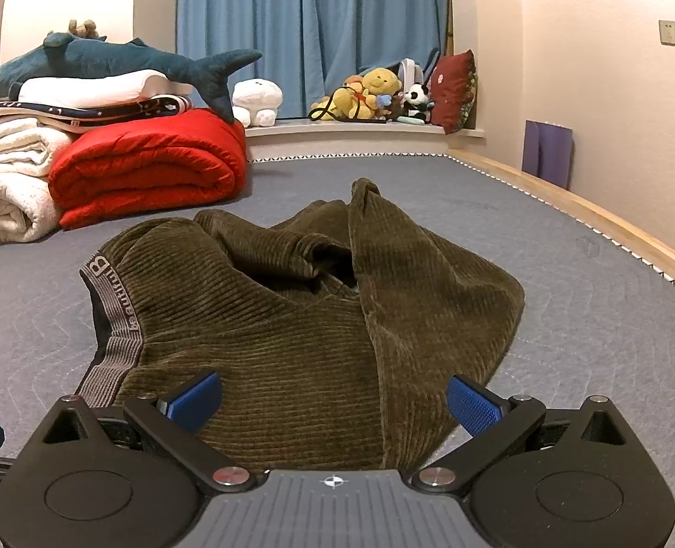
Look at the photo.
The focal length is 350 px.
what depth is the red cushion near [455, 91] at
Answer in a sentence.
=> From the lens, the red cushion near [455, 91] is about 129.1 centimeters away.
Can you measure the red cushion near [455, 91] to the pants near [292, 330]? Answer in a sentence.
=> The distance from the red cushion near [455, 91] to the pants near [292, 330] is 137.2 centimeters.
Checking: how far is the spot at [473, 206] from the spot at [312, 263]? Answer in a sentence.
=> Going straight from the spot at [473, 206] to the spot at [312, 263] covers 54.7 centimeters.
How far away from the viewer does the spot at [276, 394] sit? Answer in a sentence.
=> The distance from the camera to the spot at [276, 394] is 29.1 centimeters.
Depth reading at the pants near [292, 330]? Answer in a sentence.
=> The distance between the lens and the pants near [292, 330] is 36.0 centimeters.
Calculate the distance from the spot at [99, 243] to the spot at [181, 322]. Answer in a sentence.
=> Between the spot at [99, 243] and the spot at [181, 322], the distance is 49.5 centimeters.
